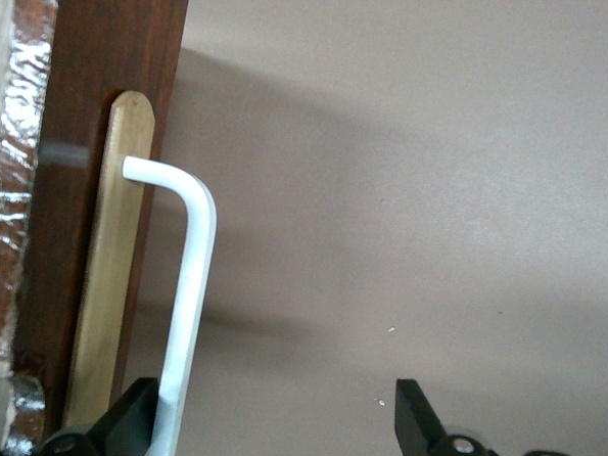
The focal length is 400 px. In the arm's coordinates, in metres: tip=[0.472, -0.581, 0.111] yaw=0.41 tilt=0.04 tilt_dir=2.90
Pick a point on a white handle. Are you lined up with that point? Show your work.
White handle: pixel (183, 317)
Going straight down, the gripper lands at: (295, 325)
Offset right in the picture ≈ -0.028 m
Offset up in the picture ≈ 0.043 m
Picture right, in the arm's axes = (cos(yaw), sin(yaw)) = (cos(0.41), sin(0.41)) = (0.917, 0.399)
Picture up, in the arm's axes = (-sin(yaw), cos(yaw)) = (-0.399, 0.917)
Move = offset right × picture right + offset up × picture up = -0.028 × (0.917, 0.399) + 0.043 × (-0.399, 0.917) = (-0.043, 0.028) m
Target = tip + move = (0.472, -0.581) + (-0.043, 0.028) = (0.429, -0.553) m
Length of the move = √((-0.043)² + 0.028²) = 0.051 m
Lined up (within 0.02 m)? 0.051 ≥ 0.02, so no
